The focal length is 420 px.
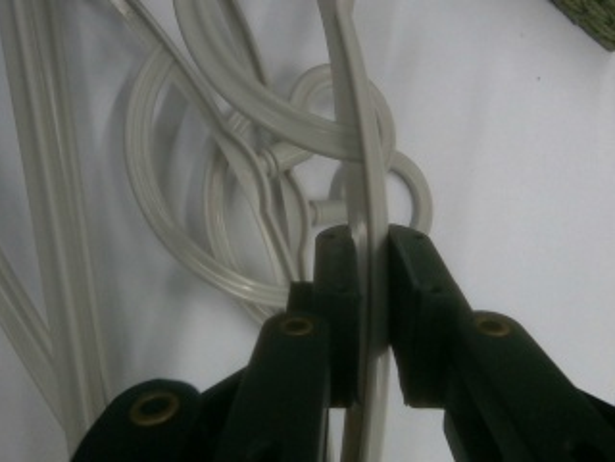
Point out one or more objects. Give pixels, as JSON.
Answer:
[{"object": "thin hanger bar", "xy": [360, 145]}]

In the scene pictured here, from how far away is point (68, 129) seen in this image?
6.71 inches

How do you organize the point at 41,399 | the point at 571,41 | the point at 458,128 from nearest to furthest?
the point at 41,399, the point at 458,128, the point at 571,41

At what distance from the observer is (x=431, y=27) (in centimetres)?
26.0

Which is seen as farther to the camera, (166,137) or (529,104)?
(529,104)

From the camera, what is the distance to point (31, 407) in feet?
0.526

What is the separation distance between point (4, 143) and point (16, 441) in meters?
0.112

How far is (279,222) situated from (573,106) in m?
0.267

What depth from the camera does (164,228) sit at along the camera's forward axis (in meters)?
0.176

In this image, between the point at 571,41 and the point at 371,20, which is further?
the point at 571,41

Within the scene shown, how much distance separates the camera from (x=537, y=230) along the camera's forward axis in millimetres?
284

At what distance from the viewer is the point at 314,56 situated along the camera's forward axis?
0.224 metres

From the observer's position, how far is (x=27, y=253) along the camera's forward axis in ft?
0.540

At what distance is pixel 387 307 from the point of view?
95mm

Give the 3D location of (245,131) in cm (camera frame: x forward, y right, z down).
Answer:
(19.6, -2.9, -4.6)

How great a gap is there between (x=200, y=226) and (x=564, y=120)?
284mm

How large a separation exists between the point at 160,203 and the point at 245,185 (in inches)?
1.48

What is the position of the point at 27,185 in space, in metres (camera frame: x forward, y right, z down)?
(0.165, -0.107, -0.017)
